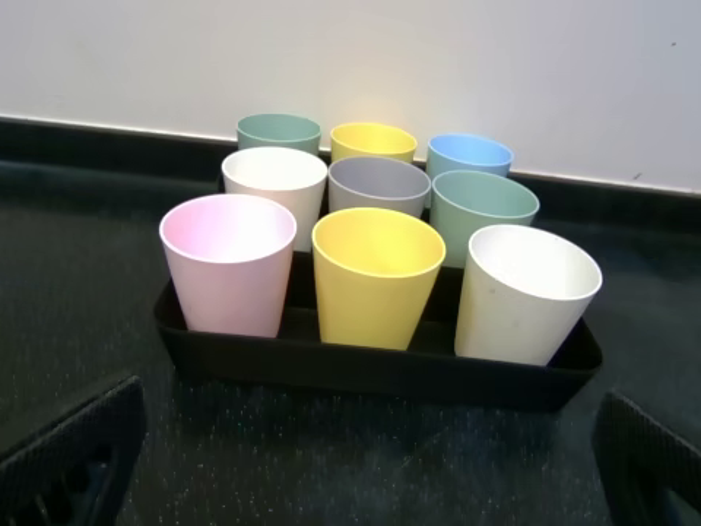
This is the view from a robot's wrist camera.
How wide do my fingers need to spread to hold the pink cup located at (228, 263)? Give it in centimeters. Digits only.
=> 6.5
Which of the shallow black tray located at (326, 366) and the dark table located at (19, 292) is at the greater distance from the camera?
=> dark table
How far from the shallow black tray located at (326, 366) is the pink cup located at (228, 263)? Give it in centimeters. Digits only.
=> 8.1
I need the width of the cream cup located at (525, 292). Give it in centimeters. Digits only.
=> 6.5
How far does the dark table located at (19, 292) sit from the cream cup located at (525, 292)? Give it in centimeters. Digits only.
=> 33.4
